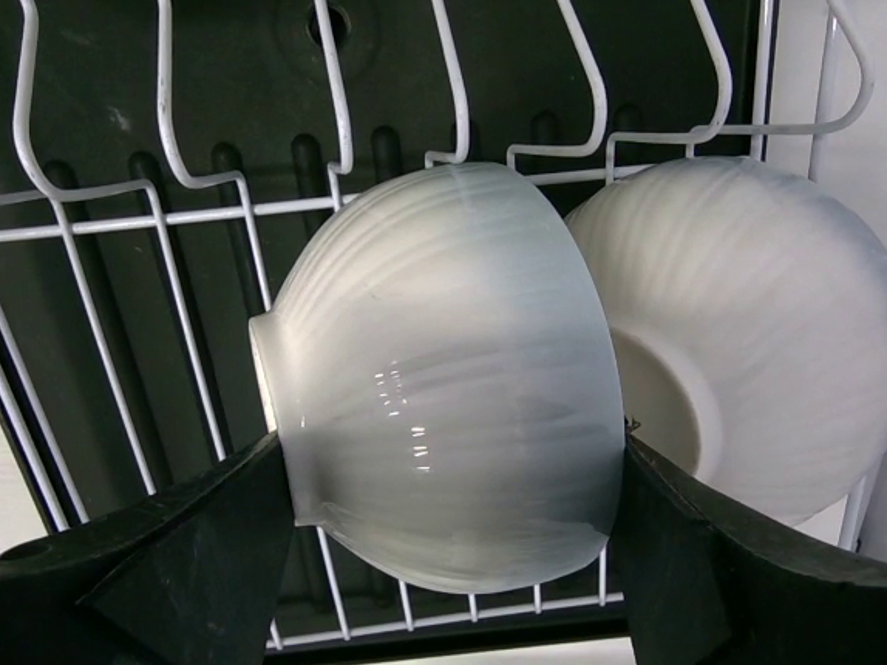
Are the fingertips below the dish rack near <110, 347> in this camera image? yes
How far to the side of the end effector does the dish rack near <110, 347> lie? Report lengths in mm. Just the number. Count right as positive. -141
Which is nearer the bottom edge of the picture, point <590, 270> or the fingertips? the fingertips
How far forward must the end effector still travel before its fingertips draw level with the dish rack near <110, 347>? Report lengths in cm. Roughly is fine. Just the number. 8
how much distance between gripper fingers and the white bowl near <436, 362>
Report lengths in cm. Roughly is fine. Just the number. 4
